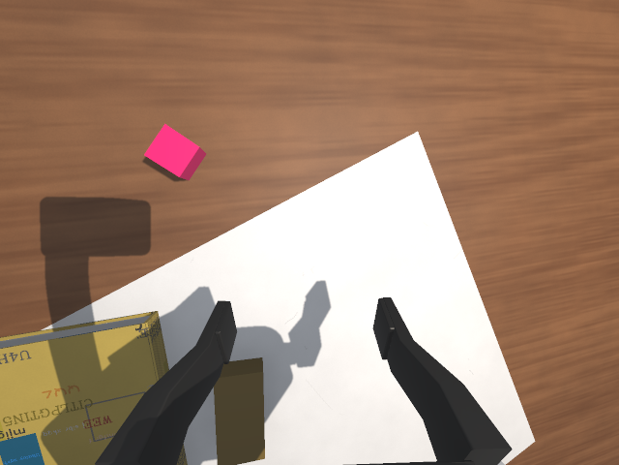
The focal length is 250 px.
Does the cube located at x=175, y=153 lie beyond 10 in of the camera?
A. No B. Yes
A
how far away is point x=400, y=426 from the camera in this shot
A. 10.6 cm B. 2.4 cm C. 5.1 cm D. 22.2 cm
D
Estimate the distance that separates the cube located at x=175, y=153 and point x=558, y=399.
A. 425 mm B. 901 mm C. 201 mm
A
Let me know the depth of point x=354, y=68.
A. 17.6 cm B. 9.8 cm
A
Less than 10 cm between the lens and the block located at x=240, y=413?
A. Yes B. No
B
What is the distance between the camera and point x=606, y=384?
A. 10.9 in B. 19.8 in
A
